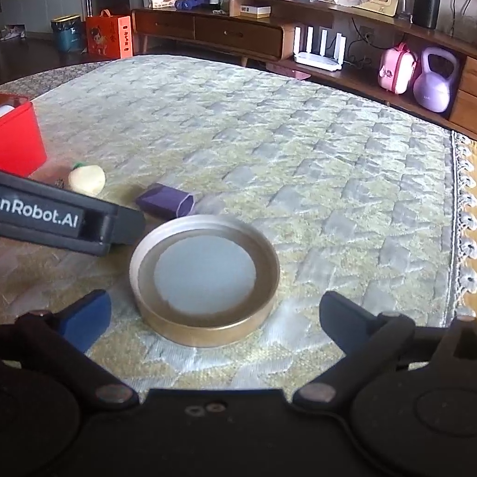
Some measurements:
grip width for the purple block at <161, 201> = 0.023m
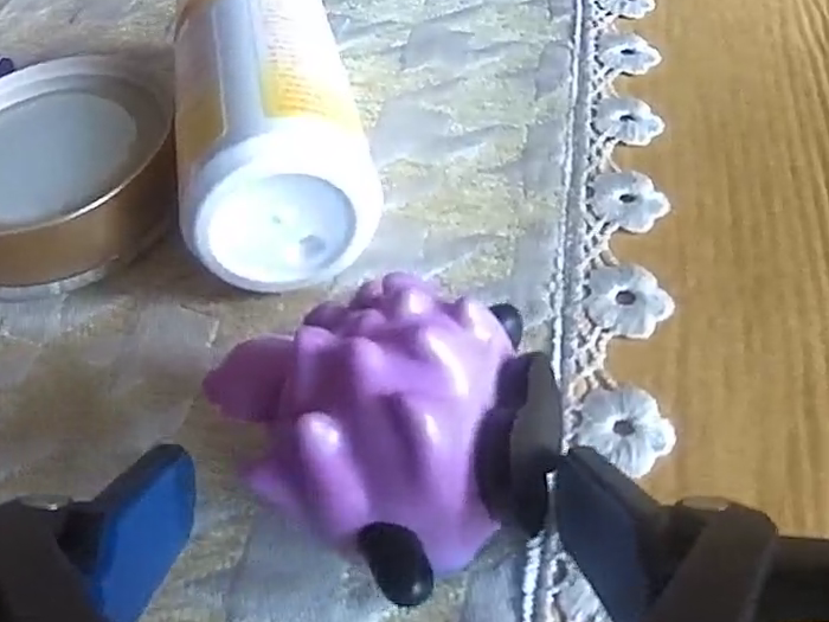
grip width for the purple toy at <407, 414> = 0.045m
